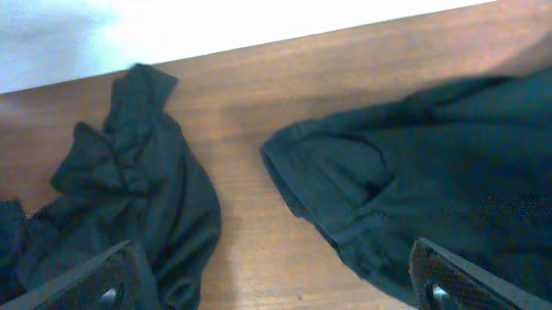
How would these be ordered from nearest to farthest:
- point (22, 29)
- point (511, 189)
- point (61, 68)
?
1. point (511, 189)
2. point (22, 29)
3. point (61, 68)

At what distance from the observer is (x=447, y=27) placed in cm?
40.6

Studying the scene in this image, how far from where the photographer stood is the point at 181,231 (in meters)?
0.39

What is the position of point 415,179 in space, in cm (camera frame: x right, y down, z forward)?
(17.7, 3.1, 35.7)

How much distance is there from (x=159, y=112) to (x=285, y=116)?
202 millimetres

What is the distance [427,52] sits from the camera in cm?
40.7

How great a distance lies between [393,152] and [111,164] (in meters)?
0.41

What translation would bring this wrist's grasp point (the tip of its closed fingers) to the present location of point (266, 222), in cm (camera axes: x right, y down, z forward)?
(-1.4, 6.5, 31.5)

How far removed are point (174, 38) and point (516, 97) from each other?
48.4 cm

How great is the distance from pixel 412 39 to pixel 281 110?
0.728 ft

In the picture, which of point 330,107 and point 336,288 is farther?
point 330,107

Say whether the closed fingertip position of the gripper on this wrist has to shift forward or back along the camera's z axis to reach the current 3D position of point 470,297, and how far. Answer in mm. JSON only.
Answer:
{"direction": "back", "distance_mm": 28}

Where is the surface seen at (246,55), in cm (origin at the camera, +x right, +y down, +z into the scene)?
(-5.0, -16.5, 46.0)

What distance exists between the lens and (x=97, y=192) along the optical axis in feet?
1.34

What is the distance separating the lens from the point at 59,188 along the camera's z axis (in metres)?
0.46

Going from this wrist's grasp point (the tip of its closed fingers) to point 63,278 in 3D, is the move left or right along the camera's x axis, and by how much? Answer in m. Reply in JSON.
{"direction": "left", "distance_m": 0.051}

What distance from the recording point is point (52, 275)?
0.31m

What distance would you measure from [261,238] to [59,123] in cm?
42.6

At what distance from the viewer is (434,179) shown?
1.172 ft

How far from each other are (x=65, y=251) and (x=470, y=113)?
0.53 metres

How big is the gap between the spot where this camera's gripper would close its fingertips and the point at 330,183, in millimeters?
266

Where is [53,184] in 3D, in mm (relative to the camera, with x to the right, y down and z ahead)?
(-375, 49, 466)

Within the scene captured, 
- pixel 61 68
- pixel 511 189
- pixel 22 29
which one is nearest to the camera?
pixel 511 189

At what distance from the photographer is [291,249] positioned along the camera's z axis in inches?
15.66

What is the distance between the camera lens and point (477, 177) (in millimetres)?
353

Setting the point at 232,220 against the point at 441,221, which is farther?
the point at 232,220
